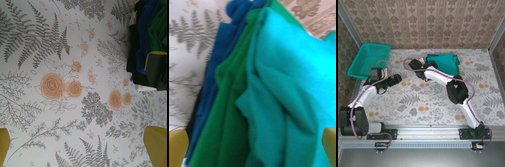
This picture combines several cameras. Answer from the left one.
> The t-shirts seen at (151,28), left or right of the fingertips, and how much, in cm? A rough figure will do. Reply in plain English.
Taken left-right from the claw, the t-shirts seen at (151,28) is located 16 centimetres right.
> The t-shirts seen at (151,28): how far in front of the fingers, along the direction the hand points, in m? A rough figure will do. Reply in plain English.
The gripper's remaining advance to be level with the t-shirts seen at (151,28) is 0.24 metres.
